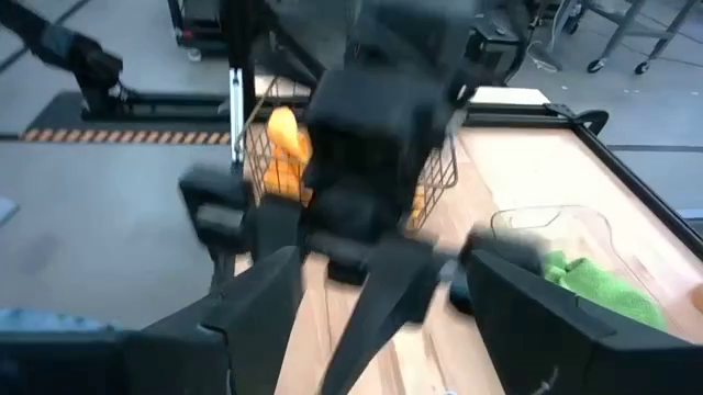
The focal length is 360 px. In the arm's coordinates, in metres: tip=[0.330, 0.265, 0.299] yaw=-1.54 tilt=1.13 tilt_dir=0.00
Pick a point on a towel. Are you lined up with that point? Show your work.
Towel: at (577, 275)
Where the gripper would land if lowered vertically: (371, 335)
Error right in the picture ≈ 0.260 m
Error up in the picture ≈ 0.157 m
Picture right, in the arm's axes = (cos(yaw), sin(yaw)) = (cos(-1.54), sin(-1.54)) = (0.031, -1.000)
Picture up, in the arm's axes = (-sin(yaw), cos(yaw)) = (1.000, 0.031)
Move = error right × picture right + error up × picture up = 0.260 × (0.031, -1.000) + 0.157 × (1.000, 0.031) = (0.165, -0.255) m
Target = tip + move = (0.330, 0.265) + (0.165, -0.255) = (0.495, 0.010) m
Length of the move = √(0.165² + (-0.255)²) = 0.304 m
Lined up (within 0.02 m)? 0.304 ≥ 0.02, so no
